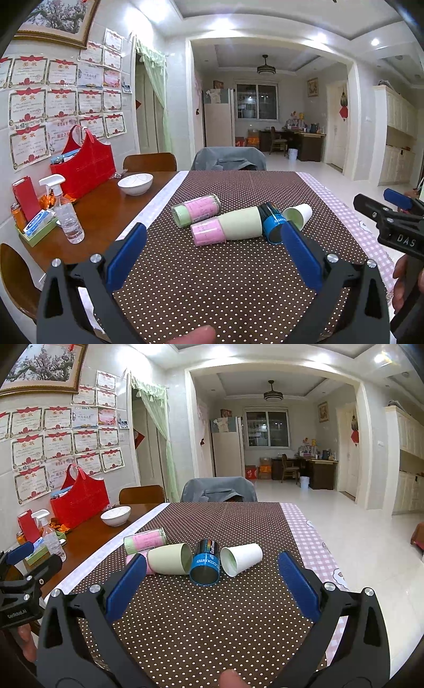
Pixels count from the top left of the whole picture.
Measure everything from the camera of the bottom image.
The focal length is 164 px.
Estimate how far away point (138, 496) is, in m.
1.12
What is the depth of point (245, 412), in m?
4.34
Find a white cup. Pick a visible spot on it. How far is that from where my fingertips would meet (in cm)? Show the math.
Where the fingertips would meet: at (214, 552), depth ≈ 12.9 cm
White cup: at (241, 559), depth ≈ 34.0 cm
Ahead = object depth − fingertip depth = 34.0 − 12.9 = 21.1 cm
Right of the fingertips ≈ 6.0 cm
Down from the fingertips ≈ 7.6 cm
Total distance = √(ahead² + right² + down²) = √(21.1² + 6.0² + 7.6²) = 23.2 cm
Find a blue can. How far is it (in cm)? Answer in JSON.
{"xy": [205, 565], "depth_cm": 32.0}
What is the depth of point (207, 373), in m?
2.06
